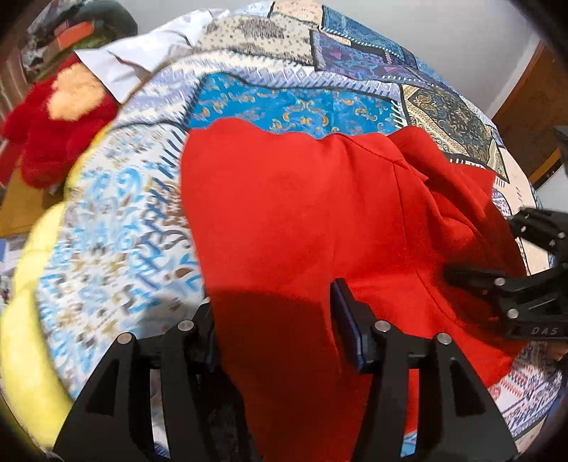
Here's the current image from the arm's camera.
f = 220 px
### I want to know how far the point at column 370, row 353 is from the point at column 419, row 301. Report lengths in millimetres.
about 80 mm

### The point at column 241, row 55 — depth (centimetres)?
about 26.2 cm

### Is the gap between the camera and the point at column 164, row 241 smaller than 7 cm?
no

